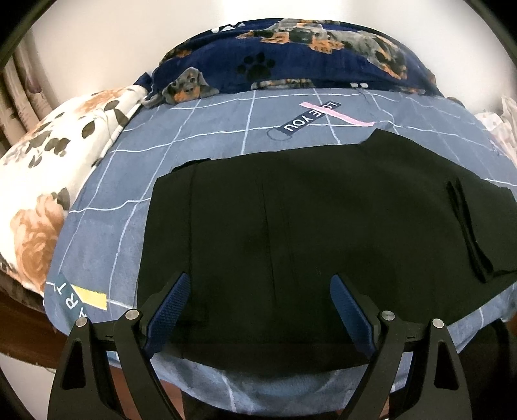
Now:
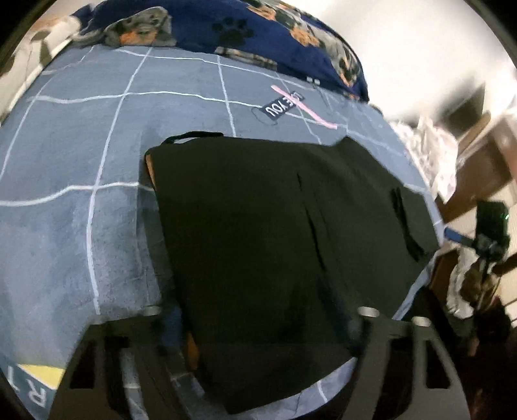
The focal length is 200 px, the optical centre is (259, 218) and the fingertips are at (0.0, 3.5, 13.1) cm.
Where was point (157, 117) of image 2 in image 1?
[186, 155]
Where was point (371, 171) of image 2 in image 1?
[411, 164]
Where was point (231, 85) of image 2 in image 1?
[257, 114]
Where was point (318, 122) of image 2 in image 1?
[350, 125]
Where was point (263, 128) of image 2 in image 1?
[272, 144]
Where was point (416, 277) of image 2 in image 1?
[481, 301]
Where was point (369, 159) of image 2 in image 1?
[409, 151]
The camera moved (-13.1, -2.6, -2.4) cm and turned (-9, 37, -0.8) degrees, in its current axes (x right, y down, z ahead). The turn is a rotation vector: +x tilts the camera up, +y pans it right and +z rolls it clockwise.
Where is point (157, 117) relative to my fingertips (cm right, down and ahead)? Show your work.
Match in image 1: (186, 155)
Lens distortion: significant, but it mostly cancels in the depth
With the camera's turn undone = (186, 155) rotated by (9, -37, 0.8) degrees = (-74, 47)
Shift in x = -74 - 157 = -231 px
Pixels from centre = -74 - 259 = -333 px
Depth = (focal length × move right - pixels from centre × move ahead) / shift = (200 × (-13.1) - (-333) × (-2.4)) / (-231) = (-2620 - 799.2) / (-231) = -3419.2 / (-231) = 14.8 cm
Right of the camera ≈ -9.3 cm
Down from the camera ≈ -9.3 cm
Offset = (right, down, depth) - fingertips = (-9.3, -9.3, 14.8) - (0.0, 3.5, 13.1) = (-9.3, -12.8, 1.7) cm
Would the fingertips close on that exact spot? no
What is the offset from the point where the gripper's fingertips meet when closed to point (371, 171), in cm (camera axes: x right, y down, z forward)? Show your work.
Match in image 1: (411, 164)
Lens distortion: too large to triangulate
Estimated depth ≈ 26.7 cm
Right of the camera ≈ 17.4 cm
Down from the camera ≈ -7.4 cm
Offset = (right, down, depth) - fingertips = (17.4, -7.4, 26.7) - (0.0, 3.5, 13.1) = (17.4, -10.9, 13.6) cm
Would the fingertips close on that exact spot? no
